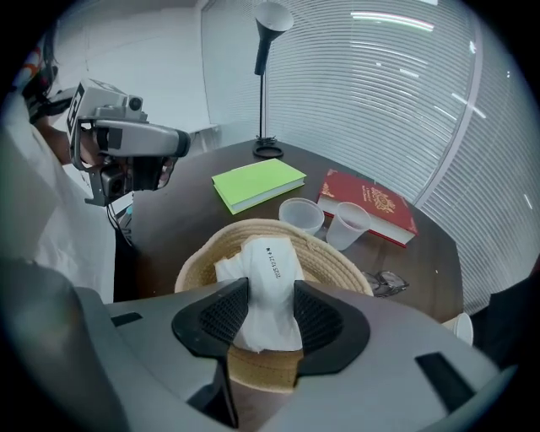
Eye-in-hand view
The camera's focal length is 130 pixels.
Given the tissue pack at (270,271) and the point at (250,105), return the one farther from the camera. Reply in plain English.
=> Ranking the tissue pack at (270,271) and the point at (250,105) by depth, the farther comes out as the point at (250,105).
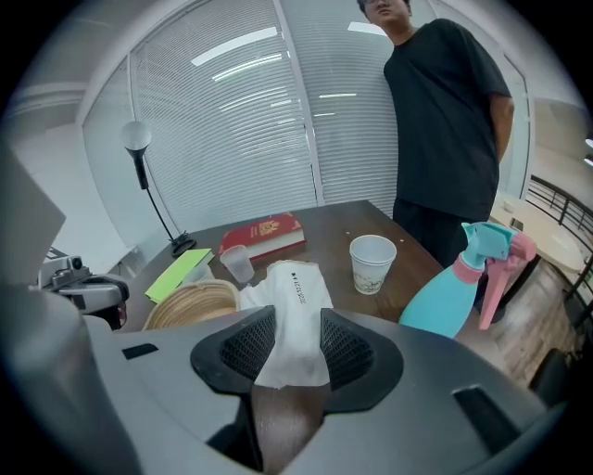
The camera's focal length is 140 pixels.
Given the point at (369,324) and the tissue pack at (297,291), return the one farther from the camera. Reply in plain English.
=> Ranking the point at (369,324) and the tissue pack at (297,291) by depth, the farther comes out as the tissue pack at (297,291).
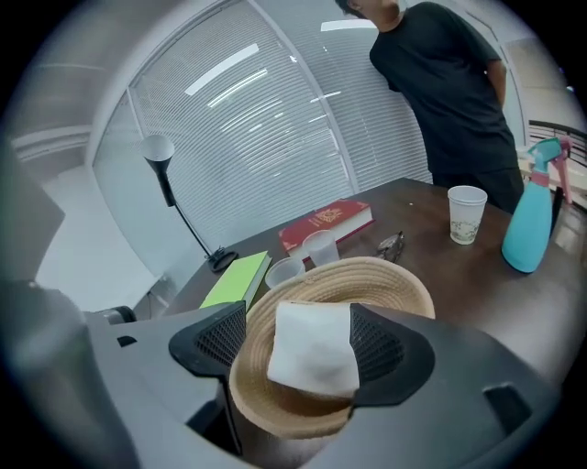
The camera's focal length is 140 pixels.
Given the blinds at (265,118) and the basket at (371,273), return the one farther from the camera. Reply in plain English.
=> Ranking the blinds at (265,118) and the basket at (371,273) by depth, the farther comes out as the blinds.
